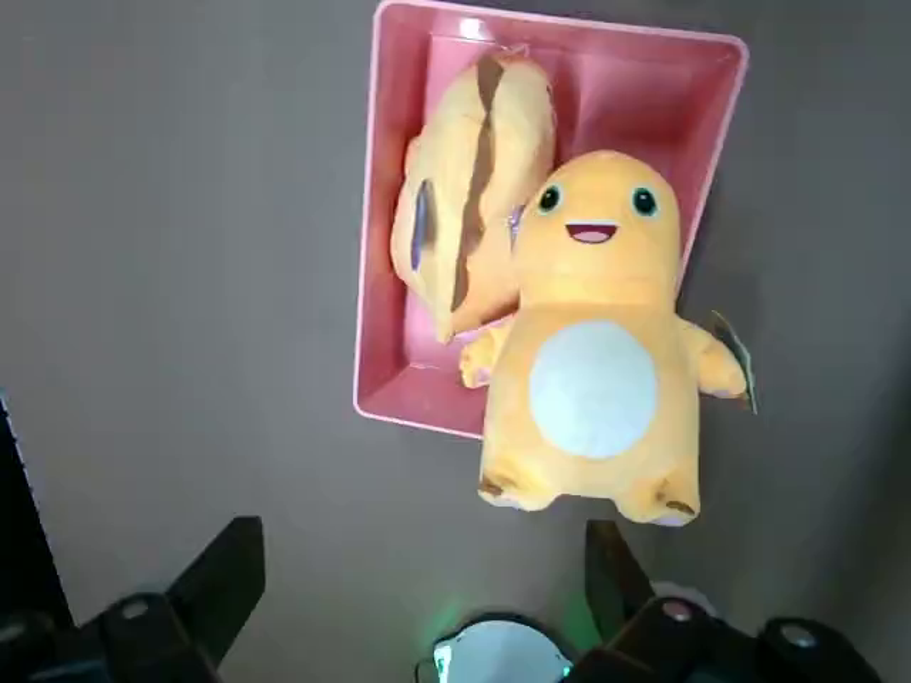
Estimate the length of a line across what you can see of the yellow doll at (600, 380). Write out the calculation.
Actual span ≈ 21.0 cm
Endpoints: (556, 495), (672, 194)
Span in the image = √((672 - 556)² + (495 - 194)²) = 323 px
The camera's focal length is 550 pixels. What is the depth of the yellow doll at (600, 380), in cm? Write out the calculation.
Distance = focal length · actual span / span in the image = 550 · 21.0 / 323 = 35.8 cm
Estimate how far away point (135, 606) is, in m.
0.10
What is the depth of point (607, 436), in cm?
33.1
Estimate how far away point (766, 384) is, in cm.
51.6
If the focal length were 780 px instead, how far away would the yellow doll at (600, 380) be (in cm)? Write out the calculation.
Distance = focal length · actual span / span in the image = 780 · 21.0 / 323 = 50.7 cm
